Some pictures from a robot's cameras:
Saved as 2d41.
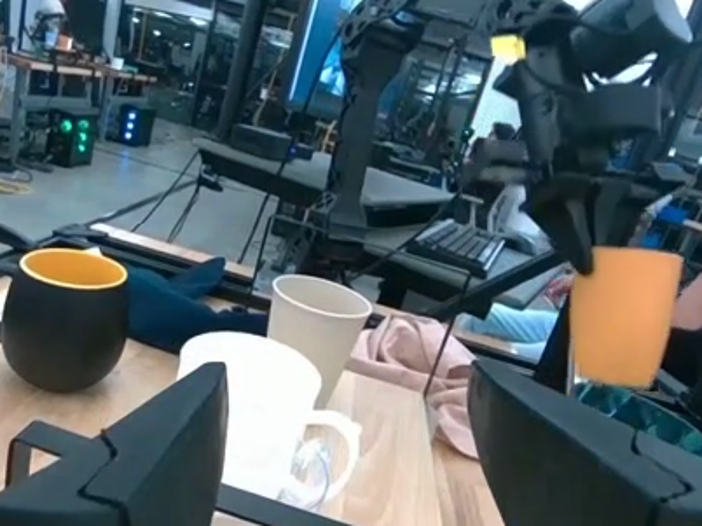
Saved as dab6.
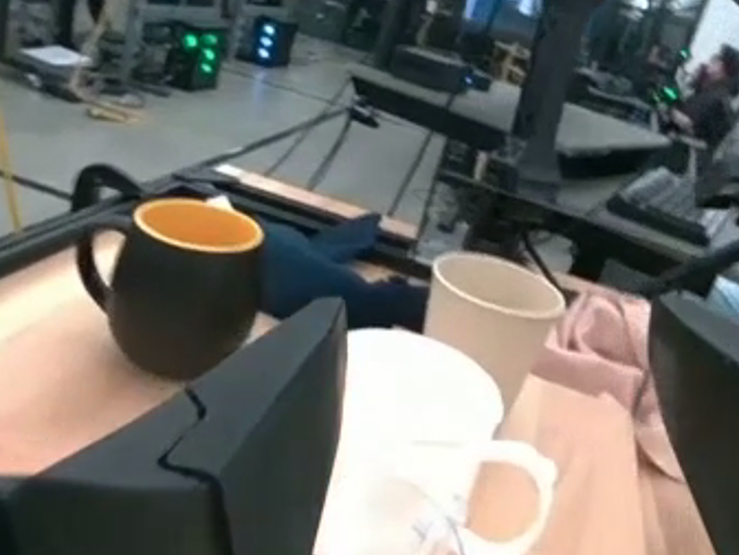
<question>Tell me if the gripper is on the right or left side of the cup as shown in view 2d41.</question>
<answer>Right.</answer>
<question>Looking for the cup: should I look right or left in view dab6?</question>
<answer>Left.</answer>
